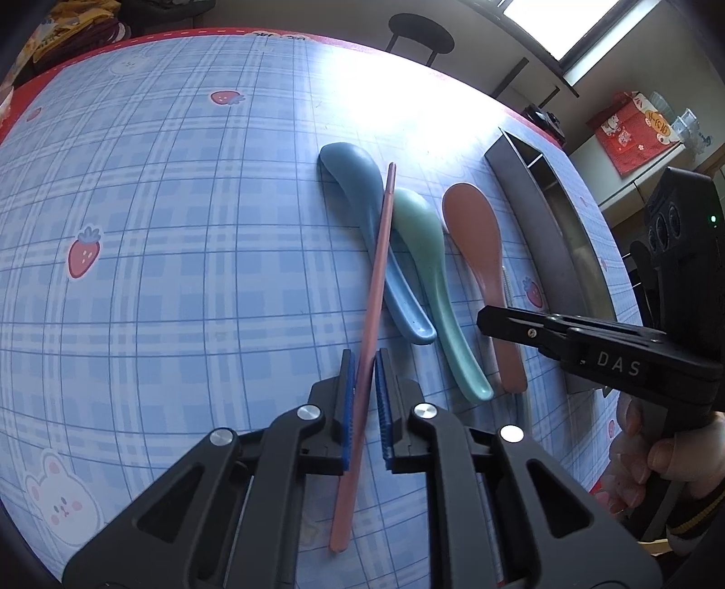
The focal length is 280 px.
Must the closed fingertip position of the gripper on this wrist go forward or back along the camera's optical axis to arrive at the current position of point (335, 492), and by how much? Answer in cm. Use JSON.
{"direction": "back", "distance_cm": 2.7}

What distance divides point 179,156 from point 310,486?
7.75 inches

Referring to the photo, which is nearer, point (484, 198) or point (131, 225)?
point (131, 225)

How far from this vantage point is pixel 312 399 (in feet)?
0.282

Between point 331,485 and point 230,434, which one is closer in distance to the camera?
point 230,434

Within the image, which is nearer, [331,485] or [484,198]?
[331,485]

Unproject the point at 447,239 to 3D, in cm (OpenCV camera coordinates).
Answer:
(5.9, -3.6, 18.8)

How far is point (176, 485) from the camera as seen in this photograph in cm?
4.2

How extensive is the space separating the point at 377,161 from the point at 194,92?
0.551ft

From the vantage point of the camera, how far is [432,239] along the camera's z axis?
0.159 m

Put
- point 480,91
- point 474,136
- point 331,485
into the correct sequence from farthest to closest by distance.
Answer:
point 480,91 → point 474,136 → point 331,485

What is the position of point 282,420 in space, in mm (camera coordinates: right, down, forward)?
(-23, 37, 72)

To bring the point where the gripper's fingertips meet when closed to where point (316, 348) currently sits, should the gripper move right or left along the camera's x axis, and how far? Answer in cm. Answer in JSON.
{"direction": "left", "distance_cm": 2.1}

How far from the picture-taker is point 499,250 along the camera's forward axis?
166 mm

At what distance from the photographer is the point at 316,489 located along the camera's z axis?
3.99 inches

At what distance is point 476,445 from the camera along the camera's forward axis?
0.066m

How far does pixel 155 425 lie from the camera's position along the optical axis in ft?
0.278

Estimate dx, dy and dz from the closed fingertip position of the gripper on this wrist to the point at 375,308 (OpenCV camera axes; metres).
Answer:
(0.006, -0.027, 0.004)

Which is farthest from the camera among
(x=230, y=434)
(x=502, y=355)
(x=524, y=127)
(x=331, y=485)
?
(x=524, y=127)

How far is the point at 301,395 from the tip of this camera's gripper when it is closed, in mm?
32

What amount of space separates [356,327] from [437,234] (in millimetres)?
73

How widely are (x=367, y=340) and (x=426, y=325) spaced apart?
32 mm

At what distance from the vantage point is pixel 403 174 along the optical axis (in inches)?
7.80

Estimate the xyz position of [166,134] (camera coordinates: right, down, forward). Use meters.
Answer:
(-0.134, -0.107, 0.133)

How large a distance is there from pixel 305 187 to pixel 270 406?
0.122m

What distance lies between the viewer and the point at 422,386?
0.140m

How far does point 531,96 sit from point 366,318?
68.14 inches
